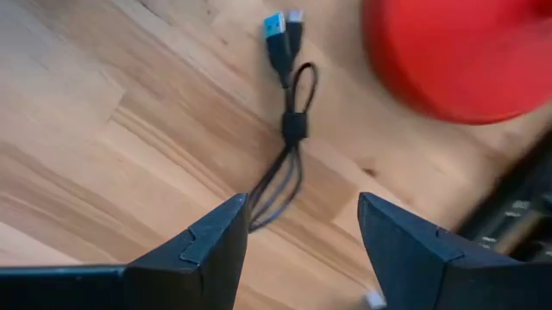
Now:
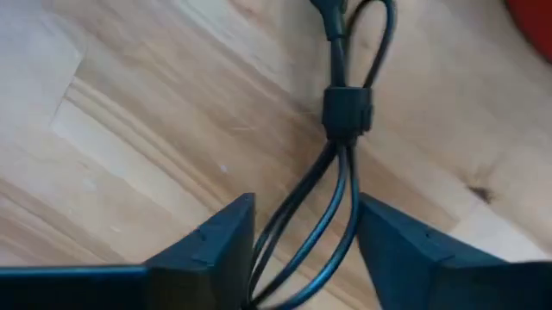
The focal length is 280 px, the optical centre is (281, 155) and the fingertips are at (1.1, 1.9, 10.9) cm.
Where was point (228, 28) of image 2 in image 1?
[221, 77]
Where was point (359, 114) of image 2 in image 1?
[302, 128]
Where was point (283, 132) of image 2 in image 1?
[255, 138]
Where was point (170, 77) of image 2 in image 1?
[184, 105]
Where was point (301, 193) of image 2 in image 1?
[267, 174]
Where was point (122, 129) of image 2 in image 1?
[150, 138]
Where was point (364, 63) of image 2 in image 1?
[302, 99]
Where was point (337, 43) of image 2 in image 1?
[289, 89]
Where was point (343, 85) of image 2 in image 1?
[292, 112]
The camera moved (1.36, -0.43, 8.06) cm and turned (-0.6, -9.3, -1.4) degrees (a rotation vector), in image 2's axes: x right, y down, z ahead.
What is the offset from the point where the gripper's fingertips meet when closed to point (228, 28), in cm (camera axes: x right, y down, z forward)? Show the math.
Same point in image 1: (221, 77)
Lens distortion: small
With the camera's turn undone = (221, 77) rotated by (0.6, 9.3, 1.4) degrees = (269, 75)
Disparity in y = 75 - 28 = 47 px
Pixels from centre = 75 - 155 = -80 px
Depth = (focal length · move down - pixels from centre · move ahead) / disparity = (280 · (-0.43) - (-80) · 8.06) / 47 = (-120.4 - (-644.8)) / 47 = 524.4 / 47 = 11.2 cm
Right of the camera = (x - centre x) · depth / focal length = (228 - 281) · 11.2 / 280 = -2.1 cm
Down from the camera = (y - centre y) · depth / focal length = (28 - 155) · 11.2 / 280 = -5.1 cm
Offset = (right, down, depth) - fingertips = (-2.1, -5.1, 11.2) - (1.1, 1.9, 10.9) = (-3.2, -7.0, 0.3) cm
Would closing now pinch that exact spot? no
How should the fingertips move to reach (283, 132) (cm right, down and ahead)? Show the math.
Same point in image 1: (255, 138)
Lens distortion: small
With the camera's turn undone = (255, 138) rotated by (0.6, 9.3, 1.4) degrees = (301, 135)
Disparity in x = 301 - 283 = 18 px
Pixels from centre = 301 - 281 = 20 px
Depth = (focal length · move right - pixels from centre · move ahead) / disparity = (280 · 1.36 - 20 · 8.06) / 18 = (380.8 - 161.2) / 18 = 219.6 / 18 = 12.2 cm
Right of the camera = (x - centre x) · depth / focal length = (283 - 281) · 12.2 / 280 = 0.1 cm
Down from the camera = (y - centre y) · depth / focal length = (132 - 155) · 12.2 / 280 = -1.0 cm
Offset = (right, down, depth) - fingertips = (0.1, -1.0, 12.2) - (1.1, 1.9, 10.9) = (-1.0, -2.9, 1.3) cm
Would closing now pinch that exact spot? no
